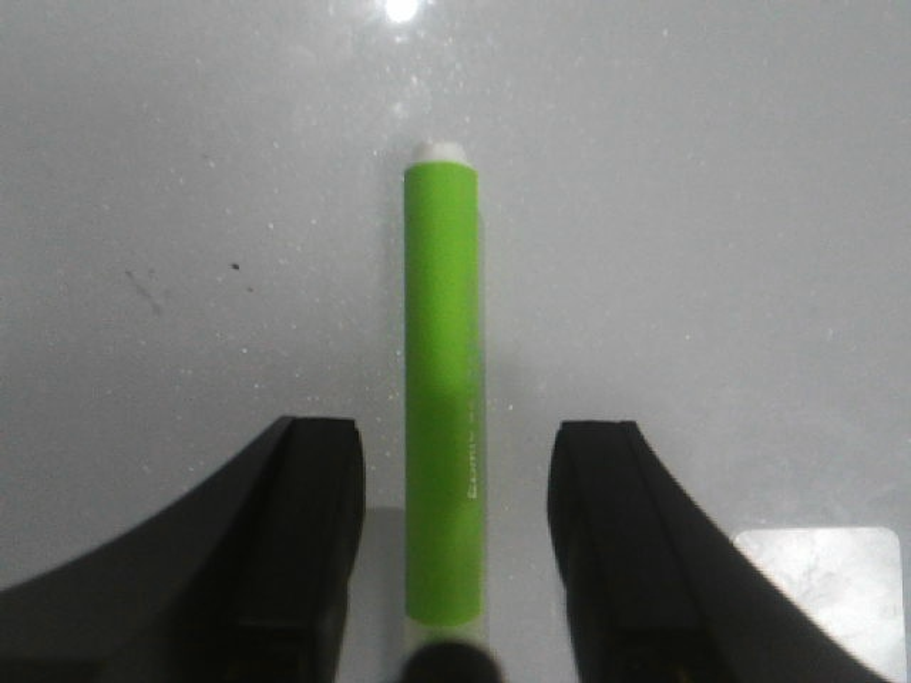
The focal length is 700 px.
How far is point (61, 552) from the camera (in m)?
0.150
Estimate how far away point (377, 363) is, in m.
0.151
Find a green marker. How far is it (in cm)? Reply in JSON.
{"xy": [444, 359], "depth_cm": 13.8}
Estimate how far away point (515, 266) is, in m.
0.152
